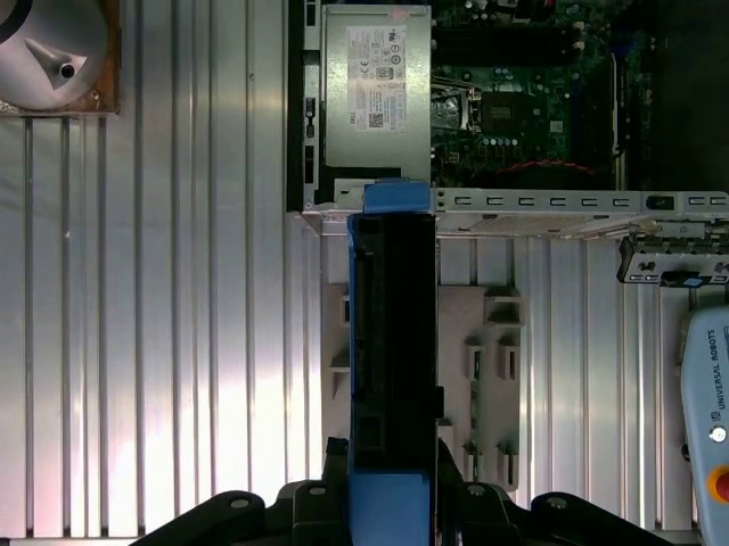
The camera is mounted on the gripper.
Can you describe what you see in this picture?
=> My gripper is holding a black and blue part above a ribbed metal table, with an open computer chassis at the top and a robot teach pendant at the right.
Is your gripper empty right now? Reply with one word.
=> No
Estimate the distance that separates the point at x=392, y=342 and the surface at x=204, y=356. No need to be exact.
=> 403 millimetres
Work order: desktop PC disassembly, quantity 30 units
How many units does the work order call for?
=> 30 units
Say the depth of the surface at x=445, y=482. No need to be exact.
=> 119 millimetres
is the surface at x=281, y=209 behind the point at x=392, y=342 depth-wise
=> yes
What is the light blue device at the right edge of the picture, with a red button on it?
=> A Universal Robots teach pendant
